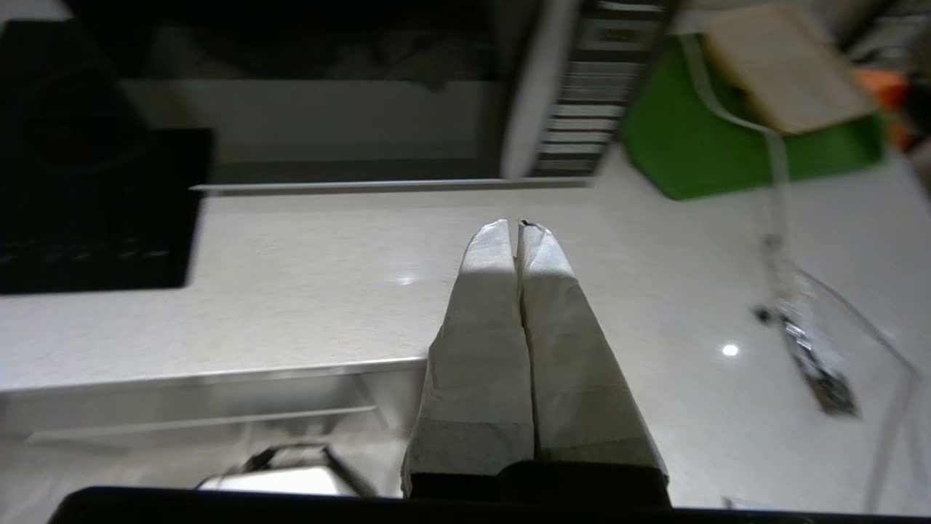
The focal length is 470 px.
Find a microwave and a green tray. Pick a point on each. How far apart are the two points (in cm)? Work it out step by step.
Microwave: pixel (364, 92), depth ≈ 44.7 cm
Green tray: pixel (696, 153), depth ≈ 66.6 cm
Gap in the image plane ≈ 42.7 cm
Depth gap = 66.6 - 44.7 = 21.9 cm
Distance = √(gap in the image plane² + depth gap²) = √(42.7² + 21.9²) = 48.0 cm
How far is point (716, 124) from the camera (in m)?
0.67
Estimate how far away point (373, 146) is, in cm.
51.4
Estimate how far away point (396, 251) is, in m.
0.55
